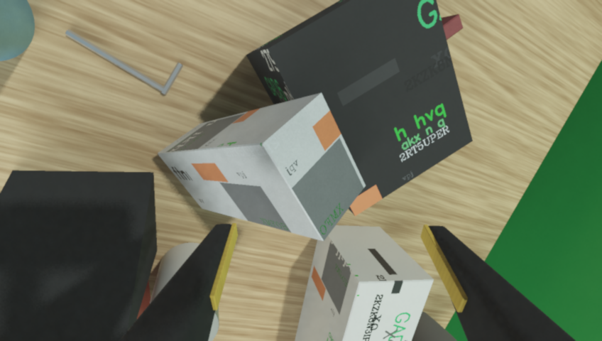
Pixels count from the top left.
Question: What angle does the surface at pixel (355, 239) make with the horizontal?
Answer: 90°

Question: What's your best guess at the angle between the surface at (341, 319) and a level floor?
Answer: 90°

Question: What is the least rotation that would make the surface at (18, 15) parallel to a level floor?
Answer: 84°

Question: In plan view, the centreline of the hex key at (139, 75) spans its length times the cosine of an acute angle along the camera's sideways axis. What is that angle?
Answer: 36°

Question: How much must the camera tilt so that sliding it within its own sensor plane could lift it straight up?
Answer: 65°

